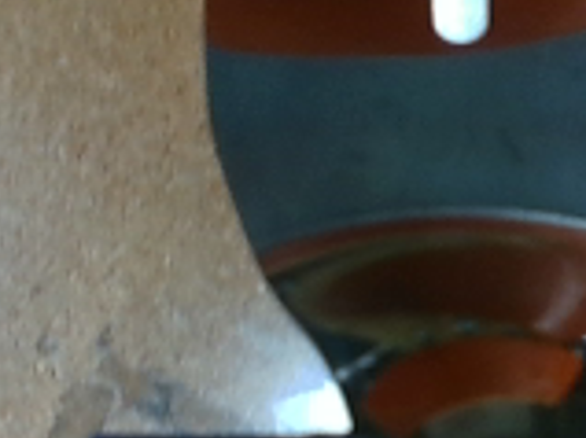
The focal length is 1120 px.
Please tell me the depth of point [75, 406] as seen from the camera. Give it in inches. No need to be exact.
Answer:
approximately 10 in
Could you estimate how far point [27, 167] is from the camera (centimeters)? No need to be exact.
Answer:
approximately 26 cm
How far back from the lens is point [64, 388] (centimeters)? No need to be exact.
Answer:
approximately 26 cm
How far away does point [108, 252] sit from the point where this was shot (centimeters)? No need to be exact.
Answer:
approximately 26 cm
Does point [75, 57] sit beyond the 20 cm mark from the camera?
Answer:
yes
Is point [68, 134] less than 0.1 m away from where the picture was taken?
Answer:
no
